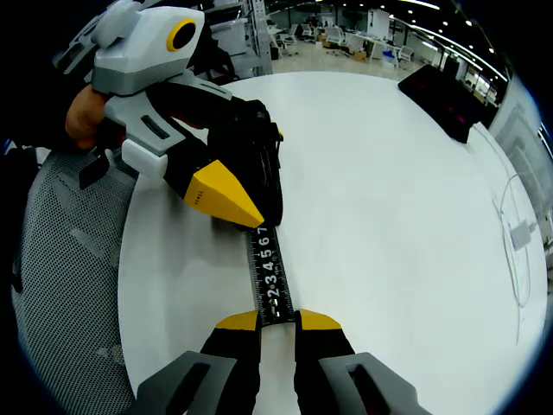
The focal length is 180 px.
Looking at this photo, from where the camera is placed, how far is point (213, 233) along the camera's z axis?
16.1cm

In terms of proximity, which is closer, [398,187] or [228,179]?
[228,179]

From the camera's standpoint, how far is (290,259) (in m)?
0.145

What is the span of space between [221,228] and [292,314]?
0.098 meters

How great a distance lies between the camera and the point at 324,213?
0.529ft

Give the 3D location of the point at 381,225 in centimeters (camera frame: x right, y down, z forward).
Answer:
(9.6, 0.5, 15.1)

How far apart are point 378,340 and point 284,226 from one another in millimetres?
128

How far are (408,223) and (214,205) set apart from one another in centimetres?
17.3

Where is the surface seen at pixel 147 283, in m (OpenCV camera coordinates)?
(-0.131, 0.063, 0.142)

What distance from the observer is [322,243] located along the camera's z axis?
14.9 centimetres

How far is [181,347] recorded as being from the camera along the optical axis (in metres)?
0.115

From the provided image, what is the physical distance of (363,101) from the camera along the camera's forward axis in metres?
0.250

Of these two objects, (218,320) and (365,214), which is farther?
(365,214)

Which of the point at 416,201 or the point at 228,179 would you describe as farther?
the point at 416,201

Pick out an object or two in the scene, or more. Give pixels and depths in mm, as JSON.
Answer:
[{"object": "short drawn-out blade", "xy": [270, 268], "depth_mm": 119}]

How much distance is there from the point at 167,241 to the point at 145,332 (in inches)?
3.90

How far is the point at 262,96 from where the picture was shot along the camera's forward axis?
275 mm

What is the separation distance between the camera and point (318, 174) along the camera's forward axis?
0.593 ft
